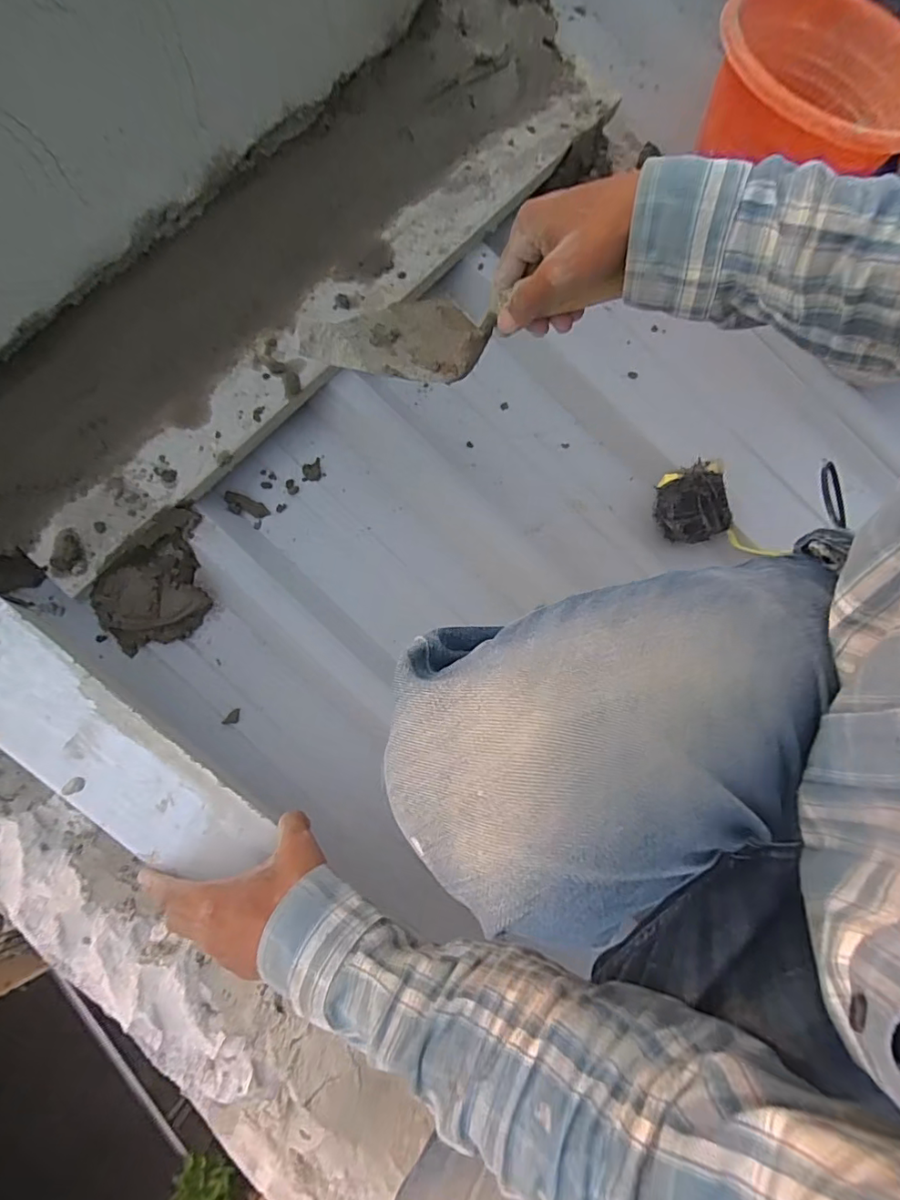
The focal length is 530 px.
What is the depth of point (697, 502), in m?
0.56
